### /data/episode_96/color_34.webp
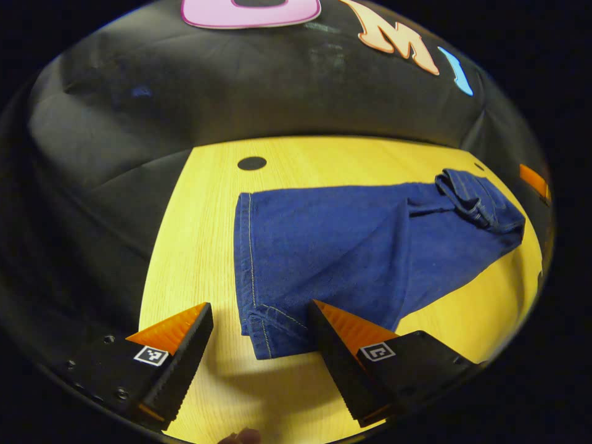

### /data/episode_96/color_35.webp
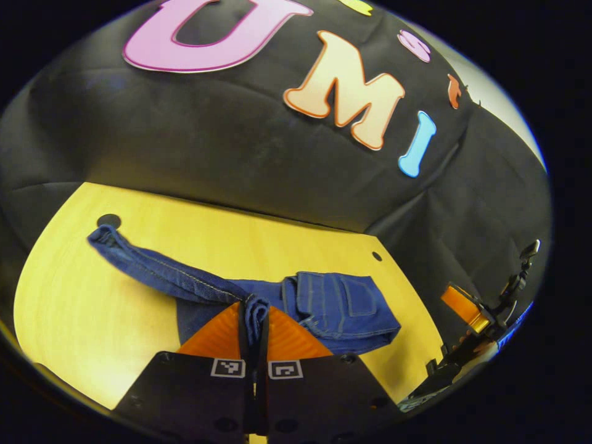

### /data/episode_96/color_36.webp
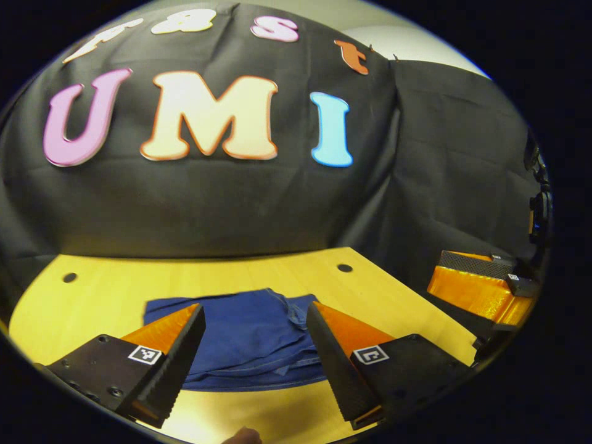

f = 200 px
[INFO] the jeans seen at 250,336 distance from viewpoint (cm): 28.3
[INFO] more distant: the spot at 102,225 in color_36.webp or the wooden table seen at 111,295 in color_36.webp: spot at 102,225 in color_36.webp
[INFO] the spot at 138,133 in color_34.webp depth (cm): 31.8
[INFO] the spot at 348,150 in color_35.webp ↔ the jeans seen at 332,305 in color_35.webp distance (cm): 42.6
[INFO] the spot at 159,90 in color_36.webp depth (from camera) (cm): 28.2
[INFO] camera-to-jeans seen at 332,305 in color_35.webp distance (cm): 35.9
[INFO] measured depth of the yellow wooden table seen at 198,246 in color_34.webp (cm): 22.1
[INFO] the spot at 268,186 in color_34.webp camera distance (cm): 32.0
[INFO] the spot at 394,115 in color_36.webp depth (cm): 63.7
